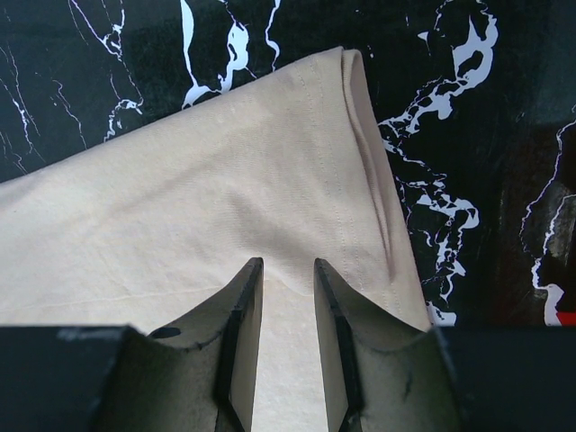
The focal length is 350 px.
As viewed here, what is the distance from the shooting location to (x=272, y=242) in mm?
209

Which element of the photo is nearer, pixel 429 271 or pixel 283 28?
pixel 283 28

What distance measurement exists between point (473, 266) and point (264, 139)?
0.128 metres

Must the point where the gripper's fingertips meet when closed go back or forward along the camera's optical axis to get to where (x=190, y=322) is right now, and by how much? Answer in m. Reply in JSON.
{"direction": "back", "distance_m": 0.068}

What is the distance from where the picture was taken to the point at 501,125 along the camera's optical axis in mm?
154

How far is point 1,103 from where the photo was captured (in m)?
0.226

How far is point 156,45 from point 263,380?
23.4cm

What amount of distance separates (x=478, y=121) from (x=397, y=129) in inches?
1.37

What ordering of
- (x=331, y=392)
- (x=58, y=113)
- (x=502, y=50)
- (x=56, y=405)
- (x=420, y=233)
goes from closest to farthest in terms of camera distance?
(x=56, y=405) < (x=331, y=392) < (x=502, y=50) < (x=420, y=233) < (x=58, y=113)

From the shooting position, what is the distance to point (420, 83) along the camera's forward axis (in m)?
0.156

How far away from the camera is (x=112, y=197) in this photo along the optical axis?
8.89 inches

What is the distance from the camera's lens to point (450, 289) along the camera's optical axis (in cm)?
19.4

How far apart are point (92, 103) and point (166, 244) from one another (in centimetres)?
9.6

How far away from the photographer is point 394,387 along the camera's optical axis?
46mm

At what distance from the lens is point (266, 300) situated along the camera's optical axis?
0.761 feet

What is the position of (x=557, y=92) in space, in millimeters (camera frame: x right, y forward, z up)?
(110, 144, 53)

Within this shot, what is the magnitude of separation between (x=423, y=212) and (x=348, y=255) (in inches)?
1.81

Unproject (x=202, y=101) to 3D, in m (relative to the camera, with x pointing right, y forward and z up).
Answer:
(-0.047, 0.188, 0.063)

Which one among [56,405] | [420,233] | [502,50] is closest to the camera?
[56,405]

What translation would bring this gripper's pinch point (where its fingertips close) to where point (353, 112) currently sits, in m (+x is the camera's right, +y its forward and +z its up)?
(0.029, 0.005, 0.067)

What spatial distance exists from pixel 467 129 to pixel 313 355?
17.1 centimetres

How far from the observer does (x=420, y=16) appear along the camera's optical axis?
146 millimetres

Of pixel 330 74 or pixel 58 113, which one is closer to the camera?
pixel 330 74

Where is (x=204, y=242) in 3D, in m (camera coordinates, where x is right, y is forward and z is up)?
(-0.055, 0.224, -0.014)

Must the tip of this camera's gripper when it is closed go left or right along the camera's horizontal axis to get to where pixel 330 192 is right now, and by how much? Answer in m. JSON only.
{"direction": "right", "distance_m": 0.022}

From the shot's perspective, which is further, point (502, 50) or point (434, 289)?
point (434, 289)

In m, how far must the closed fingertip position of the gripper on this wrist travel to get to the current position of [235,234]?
0.075
